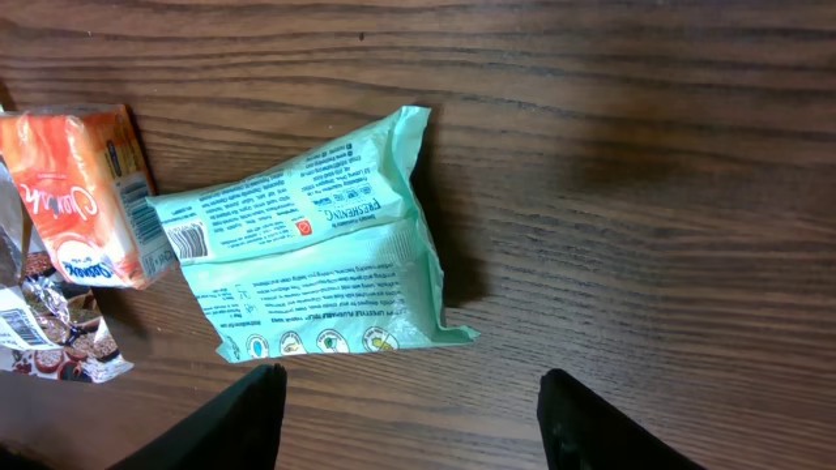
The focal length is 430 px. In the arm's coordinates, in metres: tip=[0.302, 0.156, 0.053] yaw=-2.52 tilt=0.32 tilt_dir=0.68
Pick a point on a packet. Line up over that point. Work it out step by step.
Packet: at (303, 242)
Where the gripper would land: (471, 261)
Gap right in the image ≈ -0.054 m
Gap up in the image ≈ 0.008 m
Image right, in the arm's axes = (cos(yaw), sin(yaw)) = (cos(-2.52), sin(-2.52)) = (-0.813, -0.582)
Image up, in the arm's axes = (-sin(yaw), cos(yaw)) = (0.582, -0.813)
Move = gap right * image right + gap up * image up = -0.054 * (-0.813, -0.582) + 0.008 * (0.582, -0.813) = (0.049, 0.025) m
New position = tip + move = (0.302, 0.156) + (0.049, 0.025) = (0.351, 0.181) m
Length of the move = sqrt(0.049^2 + 0.025^2) = 0.055 m
Lined up to begin with (within 0.02 m)? 0.055 >= 0.02, so no
